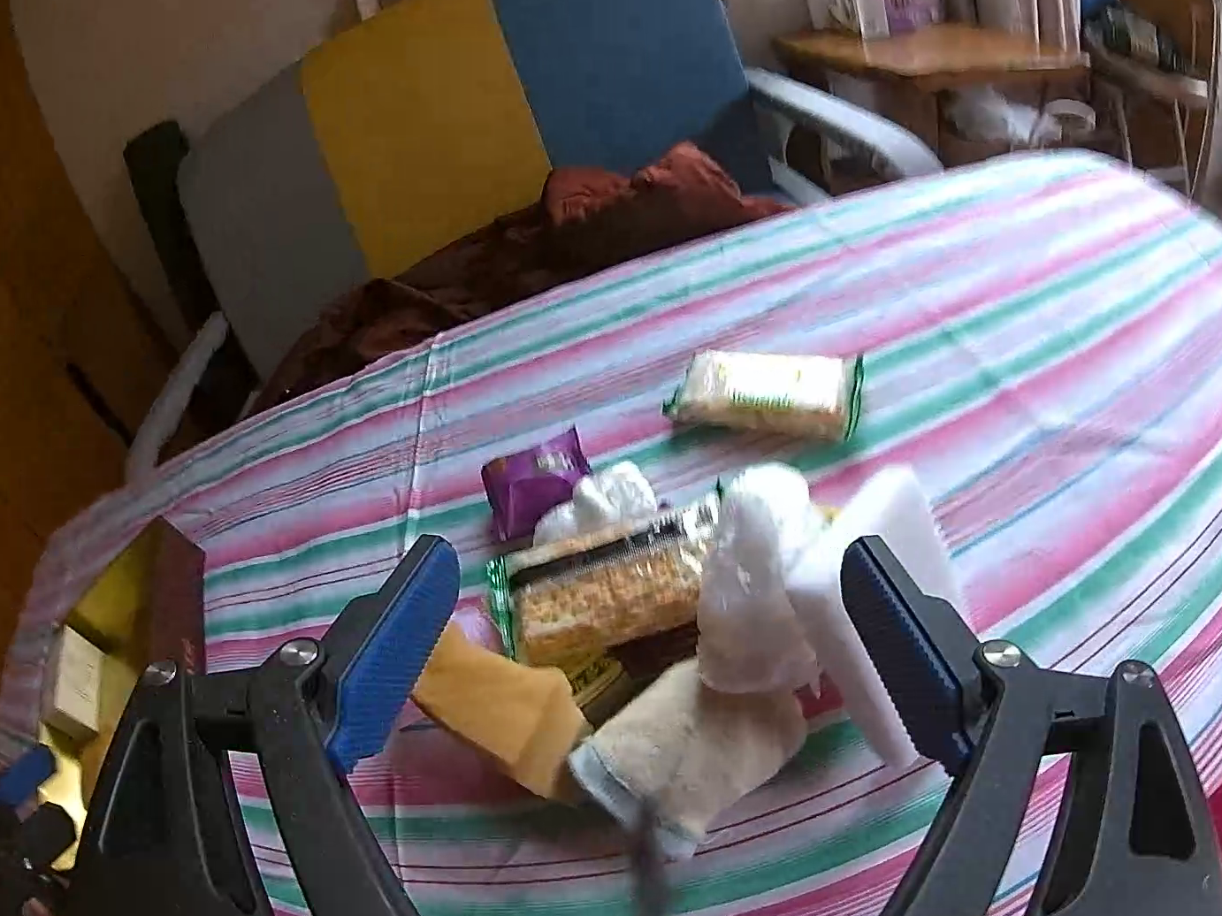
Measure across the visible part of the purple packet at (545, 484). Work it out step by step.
Real size: about 5.7 cm
Endpoints: (491, 506), (590, 466)
Size in the image = sqrt((590 - 491)^2 + (506 - 466)^2) = 107 px
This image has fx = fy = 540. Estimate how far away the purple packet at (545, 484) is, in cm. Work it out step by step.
Distance = focal length * real size / size in the image = 540 * 5.7 / 107 = 28.8 cm
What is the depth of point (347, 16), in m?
0.821
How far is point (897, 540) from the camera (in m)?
0.150
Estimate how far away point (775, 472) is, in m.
0.172
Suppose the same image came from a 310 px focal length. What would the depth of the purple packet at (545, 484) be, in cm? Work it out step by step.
Distance = focal length * real size / size in the image = 310 * 5.7 / 107 = 16.5 cm
